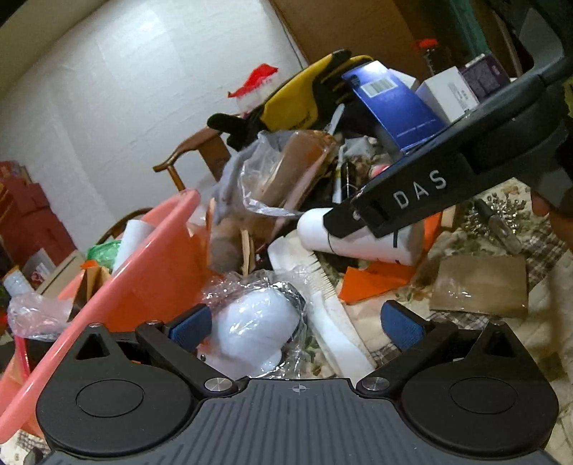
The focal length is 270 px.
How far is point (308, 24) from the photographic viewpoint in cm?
110.8

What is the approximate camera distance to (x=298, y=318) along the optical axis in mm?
159

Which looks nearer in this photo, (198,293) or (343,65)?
(198,293)

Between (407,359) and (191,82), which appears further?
(191,82)

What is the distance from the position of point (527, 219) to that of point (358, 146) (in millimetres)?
252

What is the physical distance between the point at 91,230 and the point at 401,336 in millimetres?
1717

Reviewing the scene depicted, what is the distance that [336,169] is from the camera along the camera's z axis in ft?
1.02

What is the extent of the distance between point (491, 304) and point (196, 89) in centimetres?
152.4

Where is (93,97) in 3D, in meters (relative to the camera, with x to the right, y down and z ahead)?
(-1.142, -0.807, 1.007)

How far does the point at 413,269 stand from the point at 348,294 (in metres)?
0.05

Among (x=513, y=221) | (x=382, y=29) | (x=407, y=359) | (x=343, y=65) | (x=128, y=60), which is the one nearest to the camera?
(x=407, y=359)

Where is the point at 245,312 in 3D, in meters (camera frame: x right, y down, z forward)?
(-0.029, 0.041, 0.147)

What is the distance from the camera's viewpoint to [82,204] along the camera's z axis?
119.4 cm

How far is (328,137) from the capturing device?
0.24 meters

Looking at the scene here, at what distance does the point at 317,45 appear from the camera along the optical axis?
119.5 centimetres

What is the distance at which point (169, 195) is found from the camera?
134.3 cm

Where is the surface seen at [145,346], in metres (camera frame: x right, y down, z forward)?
(-0.053, 0.037, 0.078)

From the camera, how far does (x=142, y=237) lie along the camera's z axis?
0.23m

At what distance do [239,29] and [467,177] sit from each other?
1.69 metres

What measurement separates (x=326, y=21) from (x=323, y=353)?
1.44m

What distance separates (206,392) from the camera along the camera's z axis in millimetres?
57

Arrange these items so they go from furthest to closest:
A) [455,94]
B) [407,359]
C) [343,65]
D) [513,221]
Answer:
[343,65] → [455,94] → [513,221] → [407,359]

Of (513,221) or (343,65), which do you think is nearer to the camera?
(513,221)
